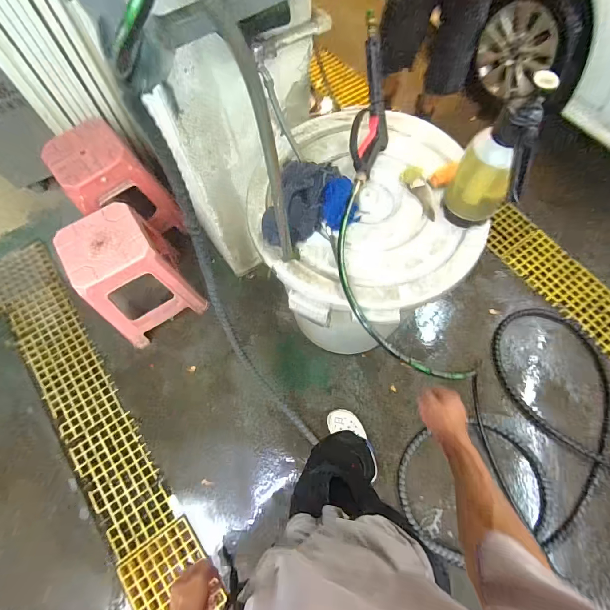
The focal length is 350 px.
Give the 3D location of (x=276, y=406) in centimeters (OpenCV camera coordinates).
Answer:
(-10.8, 39.3, 132.9)

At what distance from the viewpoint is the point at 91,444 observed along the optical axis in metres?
1.337

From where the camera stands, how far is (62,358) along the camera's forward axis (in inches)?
58.19

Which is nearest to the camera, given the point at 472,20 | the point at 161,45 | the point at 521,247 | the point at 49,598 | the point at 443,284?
the point at 161,45

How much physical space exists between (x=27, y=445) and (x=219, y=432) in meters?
0.738

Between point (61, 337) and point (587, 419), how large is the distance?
2.140 meters

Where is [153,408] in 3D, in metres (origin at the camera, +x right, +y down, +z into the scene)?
(-0.609, 0.418, 1.407)

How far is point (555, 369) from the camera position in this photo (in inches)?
54.03

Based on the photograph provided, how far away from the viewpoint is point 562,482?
120.3 cm

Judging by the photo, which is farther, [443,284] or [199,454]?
[199,454]

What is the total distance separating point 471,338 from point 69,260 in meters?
1.524

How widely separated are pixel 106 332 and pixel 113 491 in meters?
0.621

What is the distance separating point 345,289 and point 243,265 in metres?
0.874

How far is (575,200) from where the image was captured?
6.059ft

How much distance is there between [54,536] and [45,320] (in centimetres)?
85.9

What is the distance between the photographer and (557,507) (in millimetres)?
1172

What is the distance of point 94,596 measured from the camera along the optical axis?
3.763 ft

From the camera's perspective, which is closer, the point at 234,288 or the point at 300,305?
the point at 300,305

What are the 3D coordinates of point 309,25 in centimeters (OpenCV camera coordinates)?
(1.4, -66.4, 84.8)

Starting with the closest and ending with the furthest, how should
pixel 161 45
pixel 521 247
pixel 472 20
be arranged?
pixel 161 45
pixel 472 20
pixel 521 247

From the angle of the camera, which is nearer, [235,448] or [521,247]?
[235,448]

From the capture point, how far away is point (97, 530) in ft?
4.049

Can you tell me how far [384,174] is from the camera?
0.892 metres
